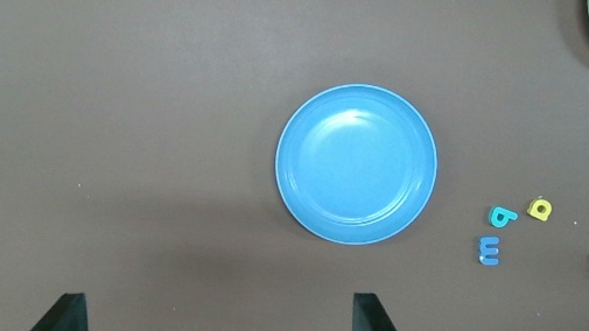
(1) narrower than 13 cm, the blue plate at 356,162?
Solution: No
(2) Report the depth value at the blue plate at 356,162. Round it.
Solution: 56 cm
